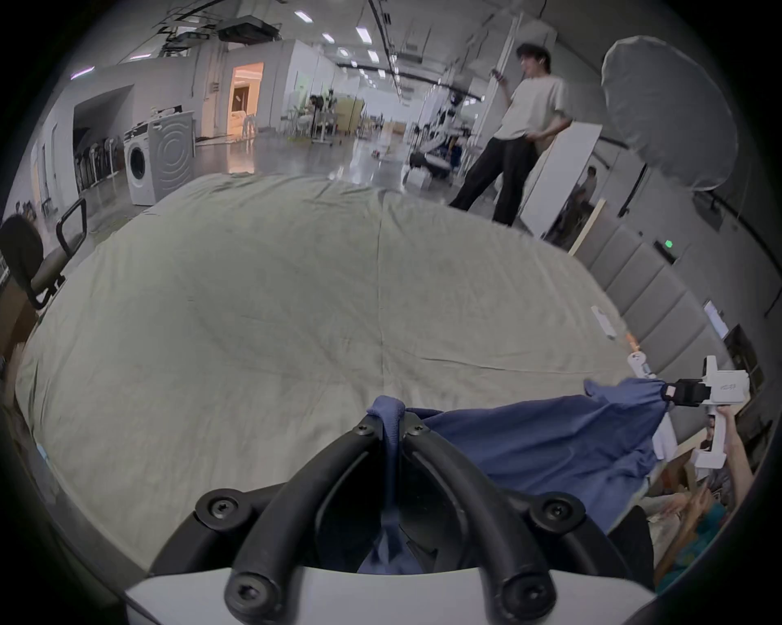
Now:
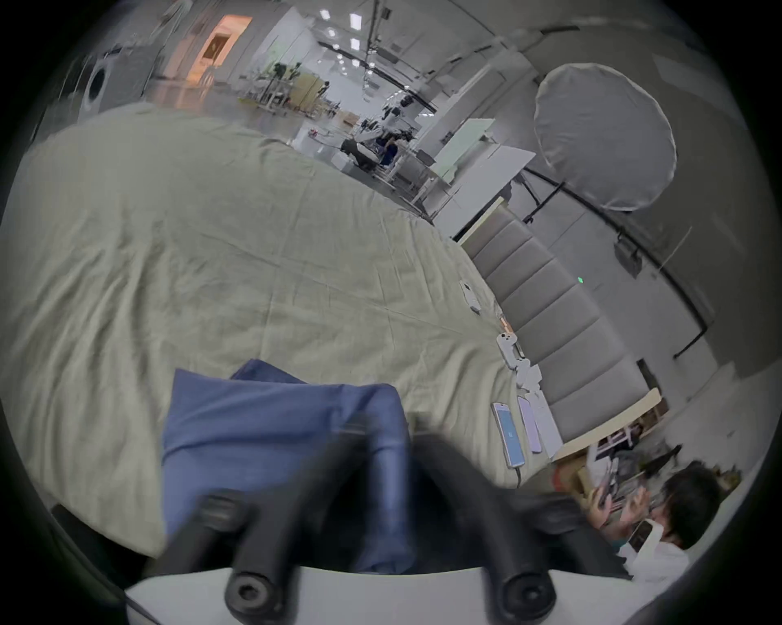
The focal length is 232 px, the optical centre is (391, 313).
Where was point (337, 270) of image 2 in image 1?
[531, 352]
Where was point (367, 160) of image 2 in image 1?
[440, 169]
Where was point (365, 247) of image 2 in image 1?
[531, 308]
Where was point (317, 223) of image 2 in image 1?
[489, 295]
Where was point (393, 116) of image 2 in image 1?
[450, 119]
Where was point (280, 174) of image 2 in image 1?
[418, 234]
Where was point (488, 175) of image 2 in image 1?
[562, 159]
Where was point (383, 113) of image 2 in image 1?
[439, 118]
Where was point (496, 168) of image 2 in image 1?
[567, 149]
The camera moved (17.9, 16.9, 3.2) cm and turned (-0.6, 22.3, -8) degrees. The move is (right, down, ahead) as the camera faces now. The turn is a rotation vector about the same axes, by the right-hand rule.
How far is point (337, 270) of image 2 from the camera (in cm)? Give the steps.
In image 1: (531, 352)
Lens distortion: too large to triangulate
Depth ≈ 40.4 cm
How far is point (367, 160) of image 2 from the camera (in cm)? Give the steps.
In image 1: (440, 169)
Lens distortion: too large to triangulate
Depth ≈ 327.8 cm
